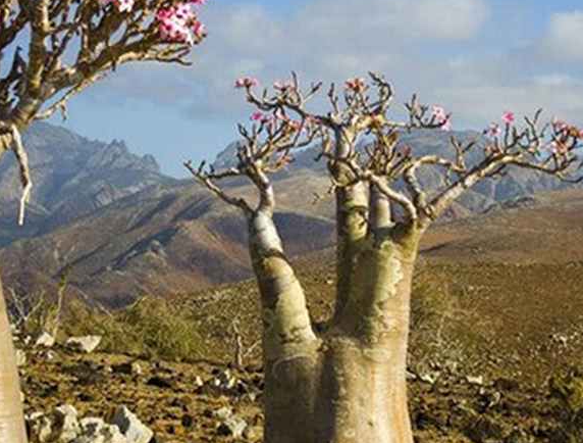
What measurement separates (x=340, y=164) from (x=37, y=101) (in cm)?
422

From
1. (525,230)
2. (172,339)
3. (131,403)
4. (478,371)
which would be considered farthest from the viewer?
(525,230)

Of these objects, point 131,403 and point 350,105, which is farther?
point 131,403

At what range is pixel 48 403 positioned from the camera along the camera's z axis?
11.8m

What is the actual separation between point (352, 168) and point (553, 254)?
2180 inches

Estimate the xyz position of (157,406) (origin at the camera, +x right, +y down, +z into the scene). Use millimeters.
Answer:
(-1641, 2266, 12314)

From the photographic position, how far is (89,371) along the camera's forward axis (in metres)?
13.8

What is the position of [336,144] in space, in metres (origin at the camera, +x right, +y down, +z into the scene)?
(0.41, -0.70, 9.21)

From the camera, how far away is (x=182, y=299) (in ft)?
119

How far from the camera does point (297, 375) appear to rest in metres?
8.43

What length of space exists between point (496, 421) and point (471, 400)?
172 centimetres

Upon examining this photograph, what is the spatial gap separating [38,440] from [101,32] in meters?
5.64

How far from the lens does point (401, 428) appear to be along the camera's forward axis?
854 centimetres

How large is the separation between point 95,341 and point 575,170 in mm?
10012

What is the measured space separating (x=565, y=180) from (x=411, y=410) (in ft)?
15.1

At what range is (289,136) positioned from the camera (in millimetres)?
9074

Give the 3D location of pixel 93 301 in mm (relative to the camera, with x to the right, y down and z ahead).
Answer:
(-15441, 6241, 77949)

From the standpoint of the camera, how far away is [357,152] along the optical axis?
9487 millimetres

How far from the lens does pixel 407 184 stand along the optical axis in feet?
30.6

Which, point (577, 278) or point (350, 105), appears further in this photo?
point (577, 278)

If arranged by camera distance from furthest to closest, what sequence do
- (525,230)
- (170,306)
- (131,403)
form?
(525,230) → (170,306) → (131,403)

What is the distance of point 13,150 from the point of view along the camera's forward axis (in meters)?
5.00
